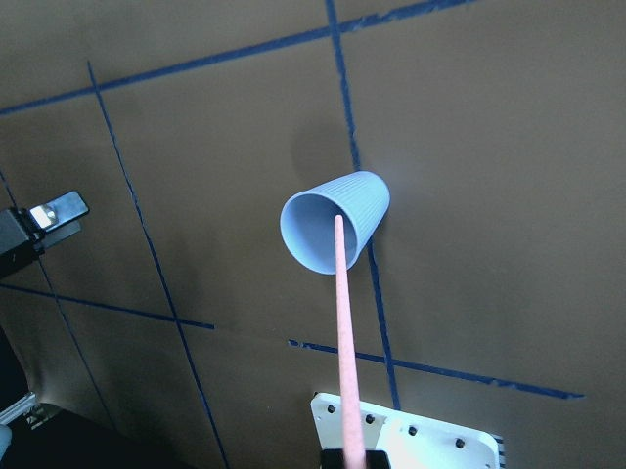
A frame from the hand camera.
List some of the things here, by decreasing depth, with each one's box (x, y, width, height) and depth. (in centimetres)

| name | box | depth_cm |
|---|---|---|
| white metal plate | [311, 393, 189, 76] | 58.2 |
| light blue cup | [280, 171, 110, 104] | 45.7 |

